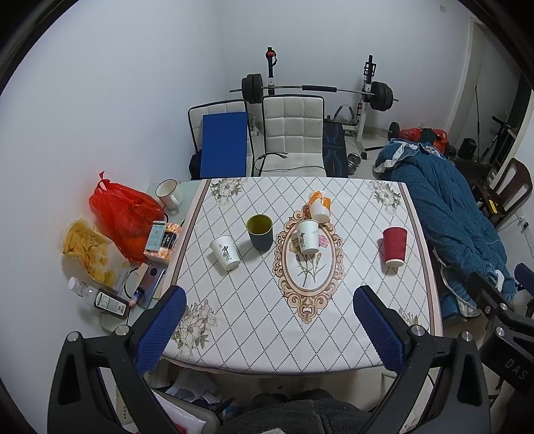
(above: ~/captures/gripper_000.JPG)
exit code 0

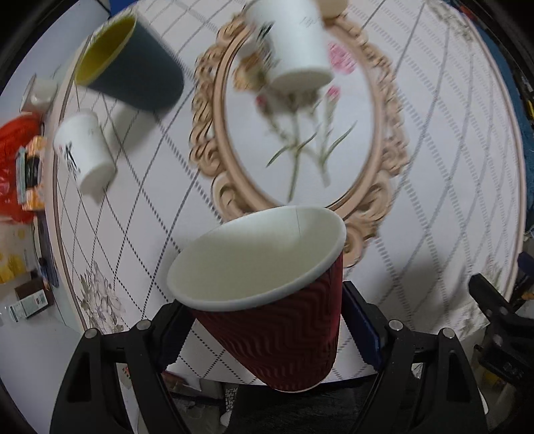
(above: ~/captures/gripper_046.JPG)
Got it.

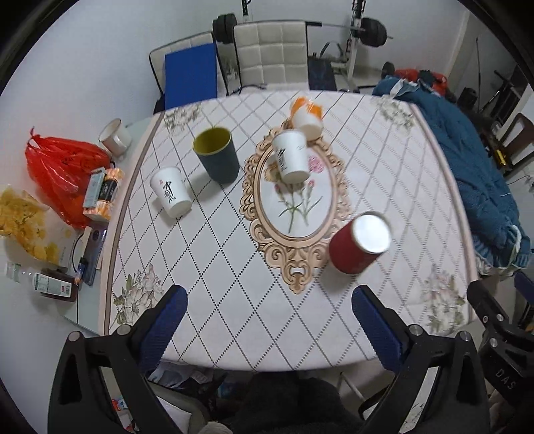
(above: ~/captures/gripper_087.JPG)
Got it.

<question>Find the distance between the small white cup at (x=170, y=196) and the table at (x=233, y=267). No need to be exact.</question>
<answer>roughly 172 mm</answer>
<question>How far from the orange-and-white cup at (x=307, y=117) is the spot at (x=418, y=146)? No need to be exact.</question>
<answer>roughly 322 mm</answer>
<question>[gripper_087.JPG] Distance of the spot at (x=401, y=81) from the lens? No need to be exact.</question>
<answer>roughly 1025 mm</answer>
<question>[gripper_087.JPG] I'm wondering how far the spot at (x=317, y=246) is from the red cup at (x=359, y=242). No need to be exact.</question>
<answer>roughly 112 mm</answer>
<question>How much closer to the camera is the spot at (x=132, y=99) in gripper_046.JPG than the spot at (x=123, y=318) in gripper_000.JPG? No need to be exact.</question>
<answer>363 mm</answer>
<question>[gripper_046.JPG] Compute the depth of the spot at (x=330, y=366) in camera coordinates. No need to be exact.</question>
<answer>roughly 100 mm</answer>
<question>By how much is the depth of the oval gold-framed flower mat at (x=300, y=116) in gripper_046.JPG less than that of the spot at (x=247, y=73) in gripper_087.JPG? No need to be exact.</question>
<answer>754 mm</answer>
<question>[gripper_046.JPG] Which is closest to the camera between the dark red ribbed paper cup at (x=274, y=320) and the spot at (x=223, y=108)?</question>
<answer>the dark red ribbed paper cup at (x=274, y=320)</answer>
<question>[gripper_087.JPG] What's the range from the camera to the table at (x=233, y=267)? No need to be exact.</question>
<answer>roughly 340 mm</answer>
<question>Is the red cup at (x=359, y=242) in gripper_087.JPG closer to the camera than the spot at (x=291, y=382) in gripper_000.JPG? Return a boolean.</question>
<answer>true</answer>
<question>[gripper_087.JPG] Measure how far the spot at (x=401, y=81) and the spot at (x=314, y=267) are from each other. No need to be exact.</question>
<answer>roughly 1687 mm</answer>
